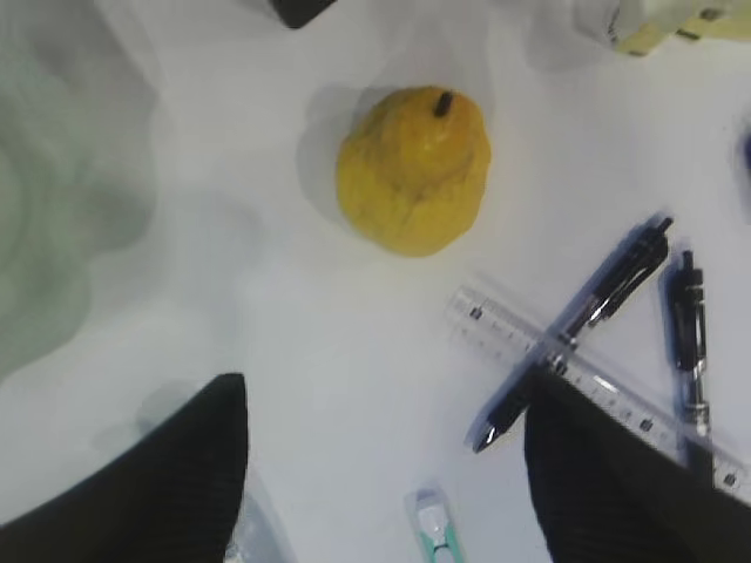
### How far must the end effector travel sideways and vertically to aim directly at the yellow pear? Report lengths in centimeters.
1 to the right / 3 up

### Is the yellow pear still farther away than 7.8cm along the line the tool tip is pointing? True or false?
True.

